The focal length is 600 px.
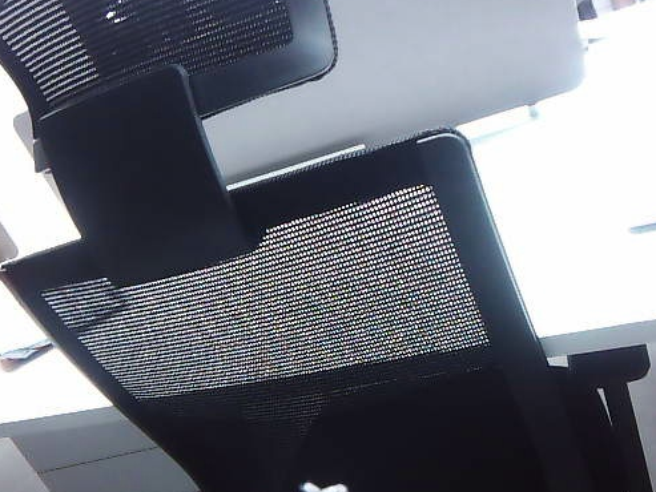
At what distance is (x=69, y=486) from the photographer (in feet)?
3.650

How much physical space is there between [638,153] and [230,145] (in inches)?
29.74

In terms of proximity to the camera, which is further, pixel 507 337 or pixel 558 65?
pixel 558 65

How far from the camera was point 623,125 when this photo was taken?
0.899m

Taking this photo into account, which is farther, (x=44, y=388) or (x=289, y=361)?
(x=44, y=388)

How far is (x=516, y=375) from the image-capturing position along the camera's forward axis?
0.515 metres

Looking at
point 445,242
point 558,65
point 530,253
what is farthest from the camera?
point 558,65

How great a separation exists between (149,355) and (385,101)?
0.745 metres

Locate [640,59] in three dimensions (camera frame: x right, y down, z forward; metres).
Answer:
(0.600, -0.359, 1.168)

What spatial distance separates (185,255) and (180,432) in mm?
289

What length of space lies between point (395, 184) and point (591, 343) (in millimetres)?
243

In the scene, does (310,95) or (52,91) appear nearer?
(52,91)

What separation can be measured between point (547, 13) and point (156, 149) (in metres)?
0.895

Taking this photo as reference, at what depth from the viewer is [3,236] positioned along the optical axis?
5.359ft

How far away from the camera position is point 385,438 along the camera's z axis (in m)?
0.603

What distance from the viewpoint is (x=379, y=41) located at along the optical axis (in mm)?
1124

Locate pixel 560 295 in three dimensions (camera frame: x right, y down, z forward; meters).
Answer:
(0.225, 0.048, 0.580)

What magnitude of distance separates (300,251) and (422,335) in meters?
0.133

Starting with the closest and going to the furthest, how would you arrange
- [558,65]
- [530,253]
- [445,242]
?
[445,242], [530,253], [558,65]

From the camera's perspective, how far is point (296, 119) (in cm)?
120.3

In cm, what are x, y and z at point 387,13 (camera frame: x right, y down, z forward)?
(10.8, -41.6, 110.0)

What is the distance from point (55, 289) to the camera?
1.894 feet

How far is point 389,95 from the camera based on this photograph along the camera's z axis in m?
1.168
